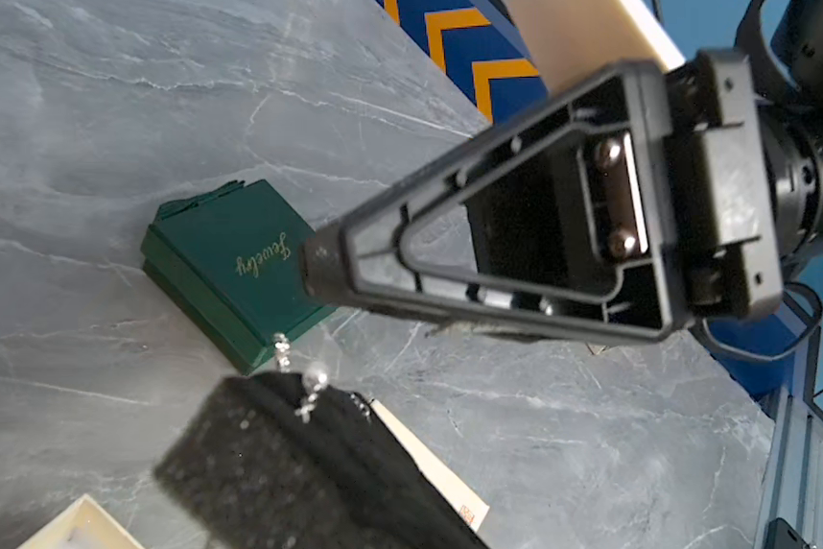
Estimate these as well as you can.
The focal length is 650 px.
Q1. Does sliding the green jewelry box near (236, 271) across to the black foam insert bring it closer to the camera or take it farther from the camera?
A1. Closer.

Q2. If you start at the black foam insert and move toward the green jewelry box near (236, 271) in the picture, do you go down or up?
A2. Up.

Q3. Considering the gripper fingers open to 0.05 m, is the green jewelry box near (236, 271) narrow enough to fit between them? Reply YES or NO.
A3. NO.

Q4. which way should the green jewelry box near (236, 271) move sideways to be horizontally centered in the image? one word please.
A4. Right.

